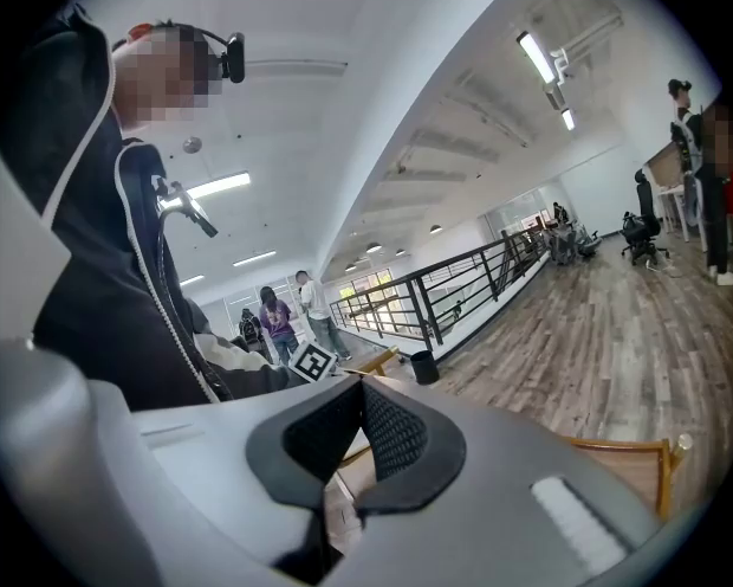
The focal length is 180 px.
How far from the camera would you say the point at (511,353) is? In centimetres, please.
134.9cm

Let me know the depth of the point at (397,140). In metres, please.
1.241m

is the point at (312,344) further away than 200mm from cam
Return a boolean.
True

